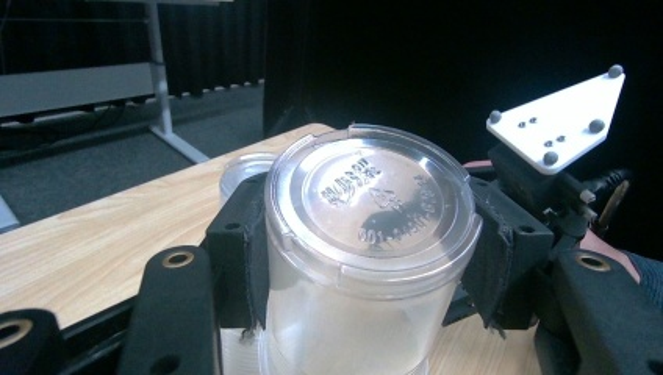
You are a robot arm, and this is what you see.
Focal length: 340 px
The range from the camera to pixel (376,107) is 46.4 inches.
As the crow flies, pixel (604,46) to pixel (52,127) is 85.7 inches.
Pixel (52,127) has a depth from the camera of 65.8 inches.
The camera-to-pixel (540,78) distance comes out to 31.1 inches.
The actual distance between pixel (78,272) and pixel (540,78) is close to 36.7 inches.
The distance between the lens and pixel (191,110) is 83.4 inches.
